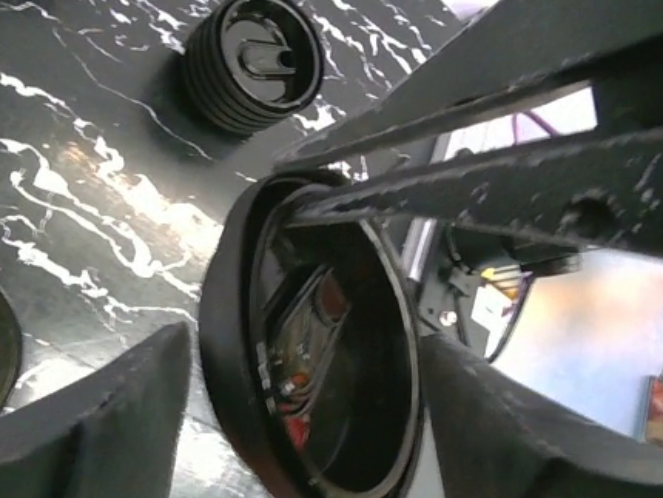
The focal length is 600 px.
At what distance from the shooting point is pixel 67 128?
38.2 cm

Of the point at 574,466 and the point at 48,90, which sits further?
the point at 48,90

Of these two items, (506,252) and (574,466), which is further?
(506,252)

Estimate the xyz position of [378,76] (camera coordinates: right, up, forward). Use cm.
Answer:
(4.5, 16.5, 58.1)

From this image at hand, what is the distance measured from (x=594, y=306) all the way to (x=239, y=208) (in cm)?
71.0

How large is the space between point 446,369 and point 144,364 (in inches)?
2.43

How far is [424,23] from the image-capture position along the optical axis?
64.3 cm

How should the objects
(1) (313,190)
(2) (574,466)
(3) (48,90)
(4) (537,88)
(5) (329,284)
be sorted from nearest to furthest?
(2) (574,466) < (4) (537,88) < (1) (313,190) < (5) (329,284) < (3) (48,90)

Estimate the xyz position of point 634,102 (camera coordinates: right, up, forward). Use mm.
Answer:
(49, 24, 98)

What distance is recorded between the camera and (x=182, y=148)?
432 mm

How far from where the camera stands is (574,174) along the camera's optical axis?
0.093 m

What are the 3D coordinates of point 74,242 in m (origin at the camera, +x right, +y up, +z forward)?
(-0.161, 0.004, 0.371)

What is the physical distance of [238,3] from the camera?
401mm

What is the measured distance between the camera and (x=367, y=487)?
0.471ft

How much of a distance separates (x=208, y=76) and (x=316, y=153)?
29.7 cm

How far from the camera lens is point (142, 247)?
399 mm

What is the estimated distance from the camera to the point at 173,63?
1.446 ft

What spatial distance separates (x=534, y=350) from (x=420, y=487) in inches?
8.86

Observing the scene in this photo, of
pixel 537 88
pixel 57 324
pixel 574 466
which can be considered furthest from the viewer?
pixel 57 324

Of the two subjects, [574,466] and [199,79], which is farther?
[199,79]

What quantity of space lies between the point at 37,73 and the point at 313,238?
29.4 cm

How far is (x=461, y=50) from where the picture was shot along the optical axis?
103 millimetres

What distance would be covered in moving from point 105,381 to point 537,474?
0.070 metres
